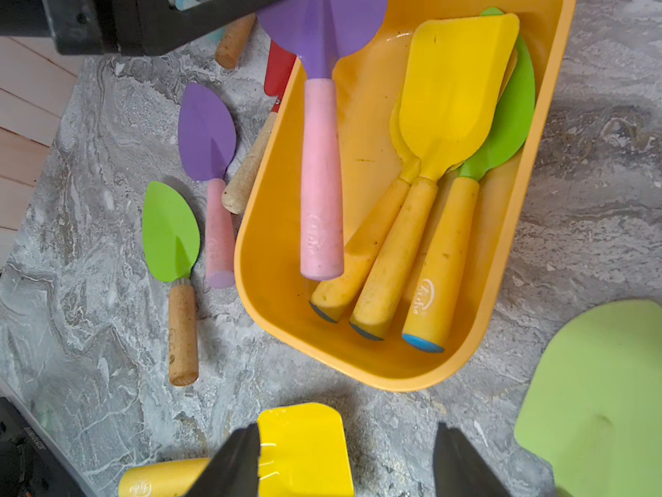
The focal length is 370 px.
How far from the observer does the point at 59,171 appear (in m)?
0.532

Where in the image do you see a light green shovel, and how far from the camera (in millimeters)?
[617,413], 191 millimeters

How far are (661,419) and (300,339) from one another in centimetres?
18.8

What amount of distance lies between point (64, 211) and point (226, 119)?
286mm

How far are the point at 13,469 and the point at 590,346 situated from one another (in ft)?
1.726

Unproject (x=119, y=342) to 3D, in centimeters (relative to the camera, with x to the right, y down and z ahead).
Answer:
(-21.8, 9.0, 40.4)

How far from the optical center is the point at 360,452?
10.17 inches

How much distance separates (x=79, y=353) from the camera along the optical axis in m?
0.433

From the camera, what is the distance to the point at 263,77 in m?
0.373

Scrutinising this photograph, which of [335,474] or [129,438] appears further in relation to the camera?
[129,438]

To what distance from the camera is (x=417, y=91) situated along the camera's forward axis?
25.8cm

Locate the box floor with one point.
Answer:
(369, 125)

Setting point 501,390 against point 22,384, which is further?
point 22,384

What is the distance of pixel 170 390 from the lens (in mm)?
355

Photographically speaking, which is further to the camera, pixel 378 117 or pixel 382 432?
pixel 378 117

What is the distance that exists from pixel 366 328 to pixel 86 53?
18.4 centimetres

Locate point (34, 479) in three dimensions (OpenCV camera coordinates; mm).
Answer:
(-300, 219, 404)

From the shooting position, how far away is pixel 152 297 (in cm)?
39.2

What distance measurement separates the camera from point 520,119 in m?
0.222
